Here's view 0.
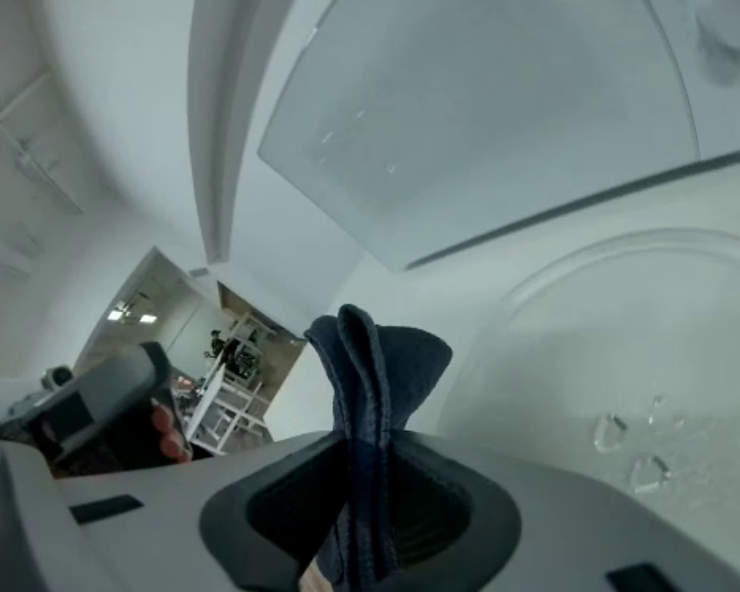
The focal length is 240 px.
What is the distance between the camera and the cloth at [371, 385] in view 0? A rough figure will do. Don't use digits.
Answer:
ninety-three millimetres
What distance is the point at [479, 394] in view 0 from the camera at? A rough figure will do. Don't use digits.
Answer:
one hundred fifty-three millimetres
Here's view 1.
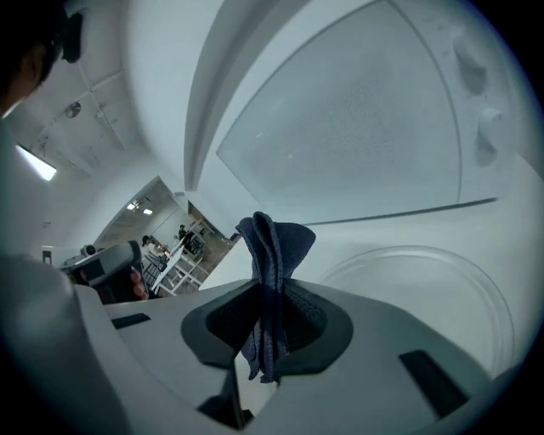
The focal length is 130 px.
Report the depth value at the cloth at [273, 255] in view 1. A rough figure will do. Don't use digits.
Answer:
ninety-six millimetres
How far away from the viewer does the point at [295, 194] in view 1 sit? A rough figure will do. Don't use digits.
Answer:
two hundred thirty-four millimetres
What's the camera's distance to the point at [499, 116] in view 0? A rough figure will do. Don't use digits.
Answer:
one hundred forty-two millimetres
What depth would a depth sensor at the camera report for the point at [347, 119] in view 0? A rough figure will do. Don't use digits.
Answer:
one hundred ninety-three millimetres
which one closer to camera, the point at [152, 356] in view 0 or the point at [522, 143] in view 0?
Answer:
the point at [152, 356] in view 0
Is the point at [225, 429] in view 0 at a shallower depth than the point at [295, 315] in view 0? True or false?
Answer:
true
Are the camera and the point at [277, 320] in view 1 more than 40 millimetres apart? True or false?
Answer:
true
